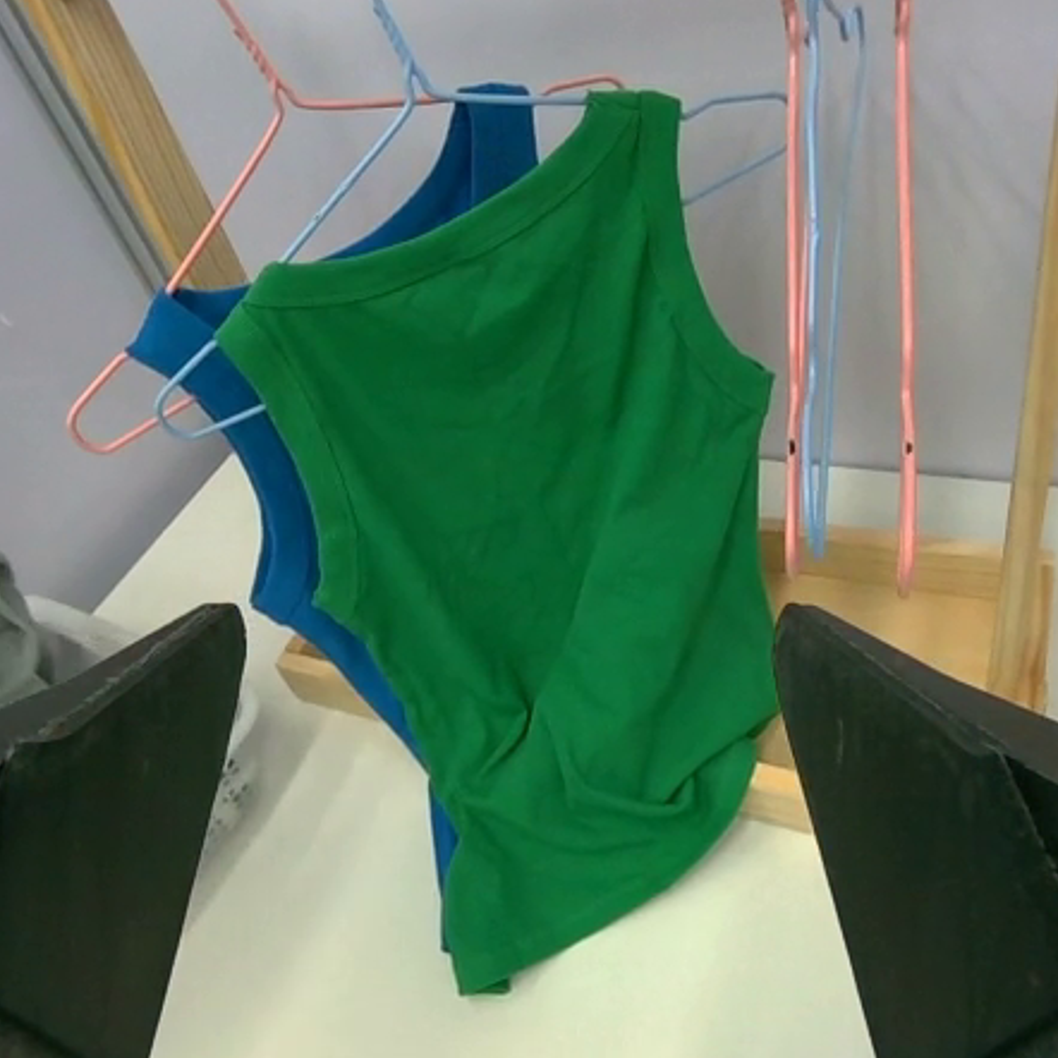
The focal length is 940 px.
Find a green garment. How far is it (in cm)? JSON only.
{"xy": [515, 405], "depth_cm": 56.5}
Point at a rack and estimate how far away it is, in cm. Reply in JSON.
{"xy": [973, 621], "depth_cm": 70.3}
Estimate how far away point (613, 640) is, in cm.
59.6
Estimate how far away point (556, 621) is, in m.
0.629
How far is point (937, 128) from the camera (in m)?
0.621
